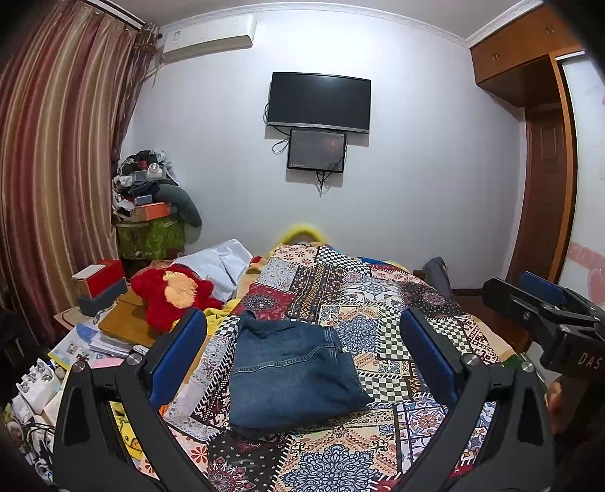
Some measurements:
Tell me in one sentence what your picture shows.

It shows a cluttered bedroom with folded denim on a patterned bed and two black gripper arms in the foreground.

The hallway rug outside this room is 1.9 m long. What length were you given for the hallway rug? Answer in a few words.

1.9 m

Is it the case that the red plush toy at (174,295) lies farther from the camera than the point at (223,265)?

No.

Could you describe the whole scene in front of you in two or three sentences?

I'm looking at a bedroom where a bed with a patchwork-style patterned cover has a folded piece of denim lying on it, between my dark gripper arms. A red plush toy and lots of clutter are on the left near a striped curtain. Two dark screens and an air conditioner are mounted on the pale walls, and there is brown woodwork on the right.

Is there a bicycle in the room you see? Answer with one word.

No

